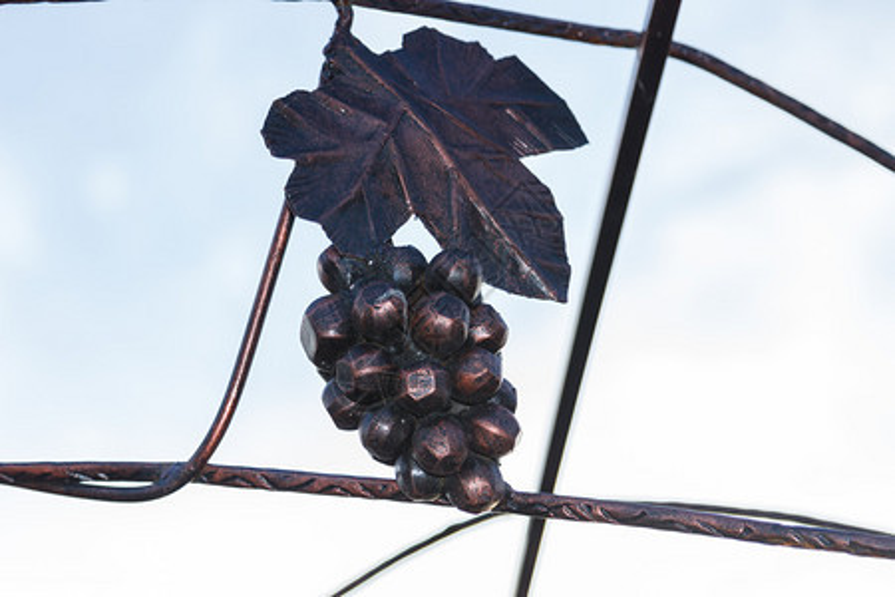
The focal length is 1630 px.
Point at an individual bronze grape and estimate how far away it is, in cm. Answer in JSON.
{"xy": [327, 331], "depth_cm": 66.5}
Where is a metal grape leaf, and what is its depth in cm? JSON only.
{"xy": [430, 156], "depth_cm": 72.2}
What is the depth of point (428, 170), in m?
0.72
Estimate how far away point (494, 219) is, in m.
0.72
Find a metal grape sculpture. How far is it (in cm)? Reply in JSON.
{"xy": [394, 293], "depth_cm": 65.6}
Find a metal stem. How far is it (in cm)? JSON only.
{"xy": [227, 400], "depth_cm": 64.4}
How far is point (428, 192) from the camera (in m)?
0.72
